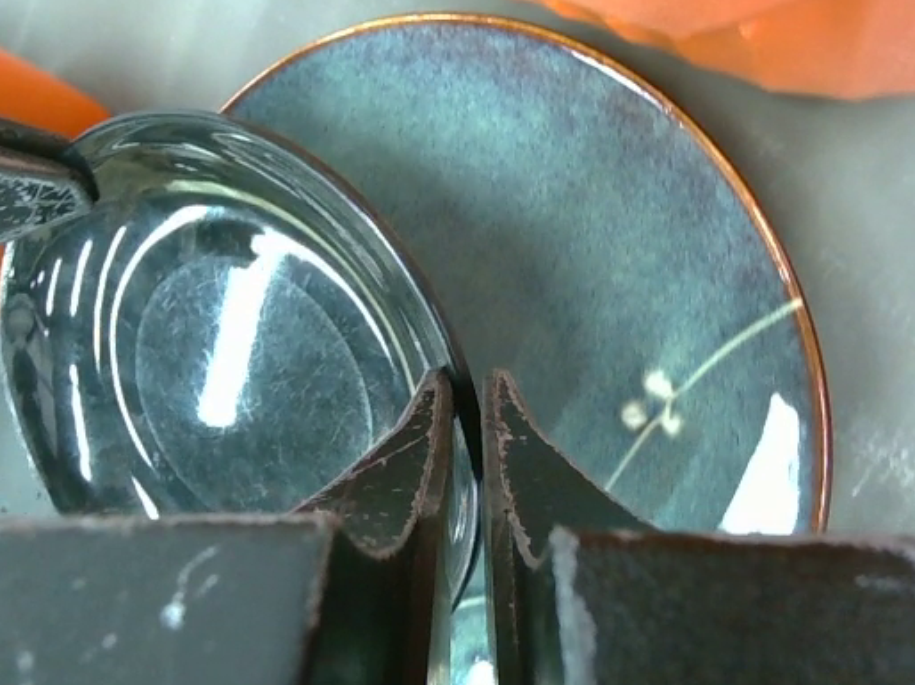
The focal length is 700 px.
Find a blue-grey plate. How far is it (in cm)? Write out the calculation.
Position in the image: (600, 258)
Edge pixels: (371, 23), (826, 506)
Size in pixels = sqrt((826 - 371)**2 + (506 - 23)**2) = 664 px
Actual size ~ 16.0 cm
Depth = focal length * actual size / size in pixels = 700 * 16.0 / 664 = 16.9 cm
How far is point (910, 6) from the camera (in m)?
0.138
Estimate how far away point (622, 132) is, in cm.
16.3
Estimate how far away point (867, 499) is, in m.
0.162
